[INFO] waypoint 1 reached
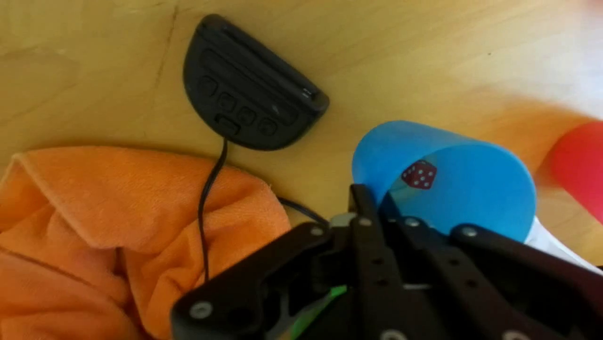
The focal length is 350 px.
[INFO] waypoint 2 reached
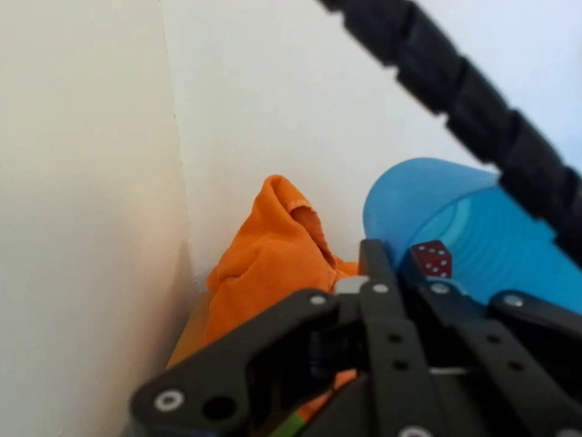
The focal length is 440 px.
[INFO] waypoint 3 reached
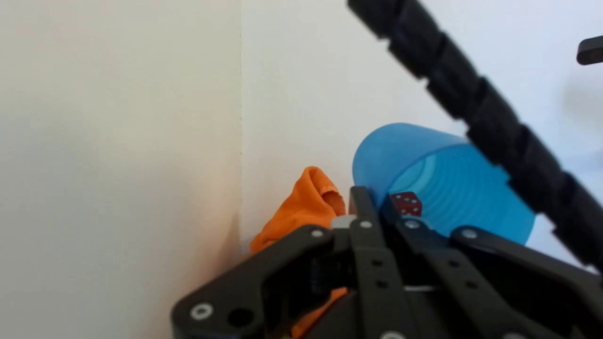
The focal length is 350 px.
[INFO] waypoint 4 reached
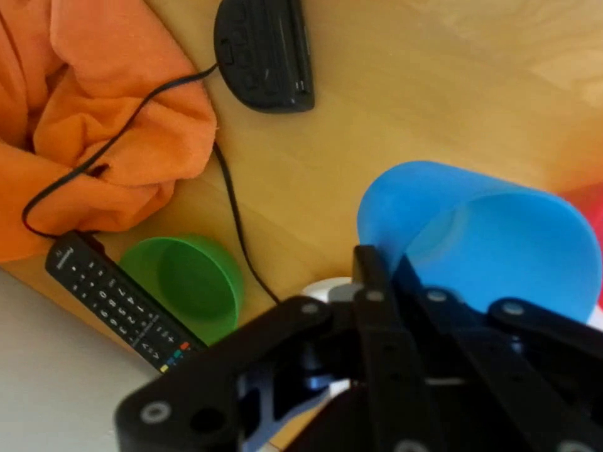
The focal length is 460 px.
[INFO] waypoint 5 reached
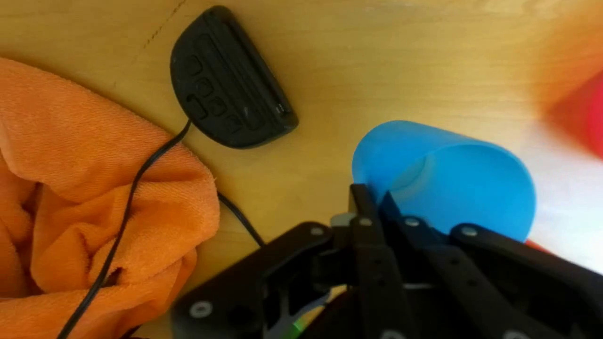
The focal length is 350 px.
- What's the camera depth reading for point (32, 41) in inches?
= 10.7
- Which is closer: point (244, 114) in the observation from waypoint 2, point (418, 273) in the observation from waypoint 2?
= point (418, 273) in the observation from waypoint 2
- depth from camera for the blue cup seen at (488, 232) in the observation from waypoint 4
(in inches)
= 7.5
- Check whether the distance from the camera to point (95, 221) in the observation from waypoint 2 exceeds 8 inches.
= yes
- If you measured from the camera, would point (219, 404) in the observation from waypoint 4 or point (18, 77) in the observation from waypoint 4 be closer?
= point (219, 404) in the observation from waypoint 4
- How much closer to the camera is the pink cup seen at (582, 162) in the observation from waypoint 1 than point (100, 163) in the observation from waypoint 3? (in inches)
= 3.7
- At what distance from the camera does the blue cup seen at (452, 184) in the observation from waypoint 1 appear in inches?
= 8.5
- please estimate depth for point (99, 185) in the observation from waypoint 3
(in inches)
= 13.2
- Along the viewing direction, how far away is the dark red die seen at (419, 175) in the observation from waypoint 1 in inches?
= 9.3
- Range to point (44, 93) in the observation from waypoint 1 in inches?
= 10.7
